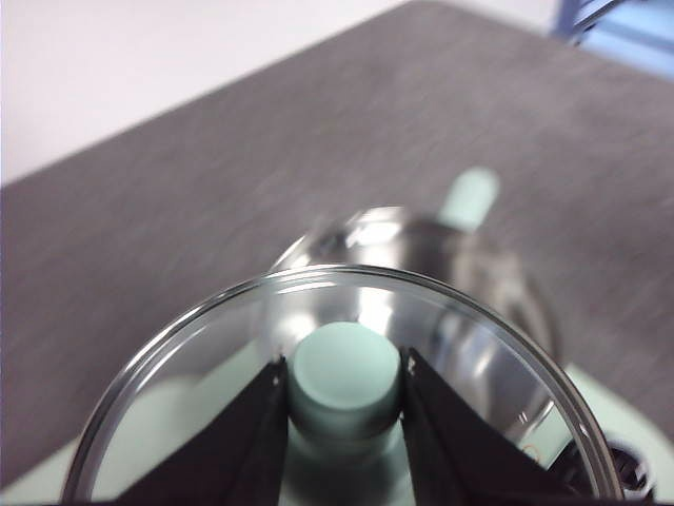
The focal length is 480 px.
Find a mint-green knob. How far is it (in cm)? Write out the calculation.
Position in the image: (344, 366)
Edge pixels: (344, 323), (344, 439)
Apparent span = 439 - 323 = 116 px
Real span ~ 2.9 cm
Depth = focal length * real span / apparent span = 480 * 2.9 / 116 = 12.0 cm
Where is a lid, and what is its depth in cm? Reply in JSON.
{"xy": [185, 374], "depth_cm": 17.7}
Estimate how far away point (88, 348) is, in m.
0.395
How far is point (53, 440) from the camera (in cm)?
34.6
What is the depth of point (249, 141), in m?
0.581
